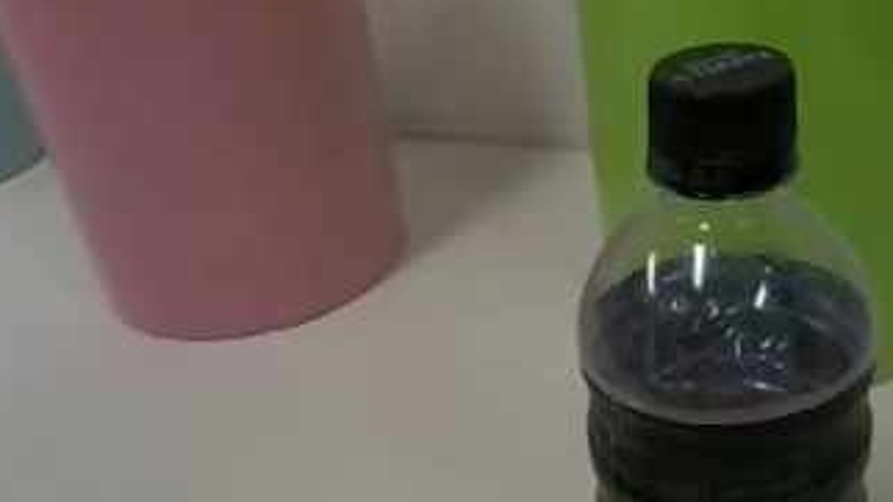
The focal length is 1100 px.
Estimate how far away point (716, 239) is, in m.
0.227
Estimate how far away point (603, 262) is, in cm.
24.8
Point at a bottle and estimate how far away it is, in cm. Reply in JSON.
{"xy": [727, 367], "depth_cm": 22.6}
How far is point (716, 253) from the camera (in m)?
0.228
